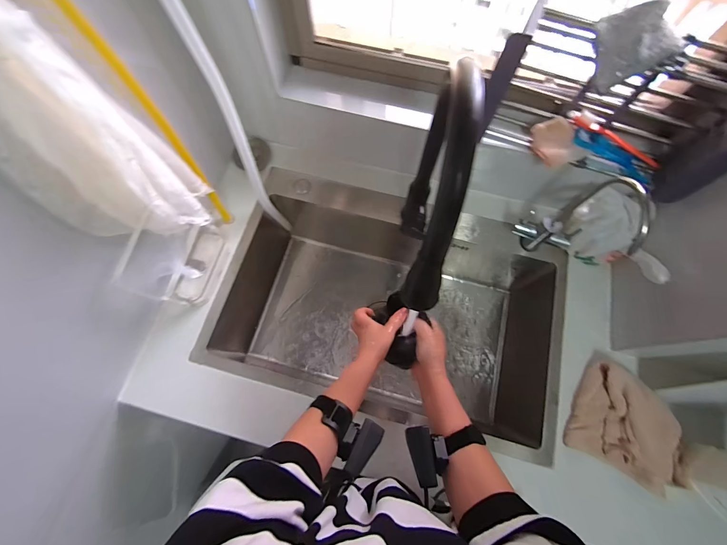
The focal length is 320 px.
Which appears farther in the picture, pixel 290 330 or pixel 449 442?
pixel 290 330

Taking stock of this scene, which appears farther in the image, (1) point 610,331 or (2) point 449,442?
(1) point 610,331

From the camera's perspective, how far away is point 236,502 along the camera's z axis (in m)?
0.26

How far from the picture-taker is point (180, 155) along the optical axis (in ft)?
1.64

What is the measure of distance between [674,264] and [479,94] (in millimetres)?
512

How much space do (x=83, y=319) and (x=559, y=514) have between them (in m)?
0.90

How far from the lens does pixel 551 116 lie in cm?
54.3

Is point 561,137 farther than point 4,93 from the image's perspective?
Yes

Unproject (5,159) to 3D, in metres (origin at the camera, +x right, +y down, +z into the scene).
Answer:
(-0.332, -0.105, 0.296)

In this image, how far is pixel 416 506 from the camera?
12.64 inches

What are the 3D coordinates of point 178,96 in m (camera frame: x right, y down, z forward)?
(-0.286, -0.272, 0.494)

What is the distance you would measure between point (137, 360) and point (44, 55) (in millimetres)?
454

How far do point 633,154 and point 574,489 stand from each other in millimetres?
602

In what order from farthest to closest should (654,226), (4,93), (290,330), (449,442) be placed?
(290,330)
(654,226)
(449,442)
(4,93)

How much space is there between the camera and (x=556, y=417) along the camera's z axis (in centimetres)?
53.5

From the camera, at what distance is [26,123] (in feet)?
0.95

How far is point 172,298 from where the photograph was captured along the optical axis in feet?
1.91

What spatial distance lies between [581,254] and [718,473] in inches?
13.97

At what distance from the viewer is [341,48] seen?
0.56 m

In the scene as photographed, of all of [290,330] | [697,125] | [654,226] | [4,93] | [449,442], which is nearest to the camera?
[4,93]

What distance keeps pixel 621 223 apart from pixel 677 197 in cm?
9.2

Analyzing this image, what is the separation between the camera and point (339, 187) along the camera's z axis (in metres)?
0.70

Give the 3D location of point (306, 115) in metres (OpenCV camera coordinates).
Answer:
(-0.111, -0.303, 0.617)
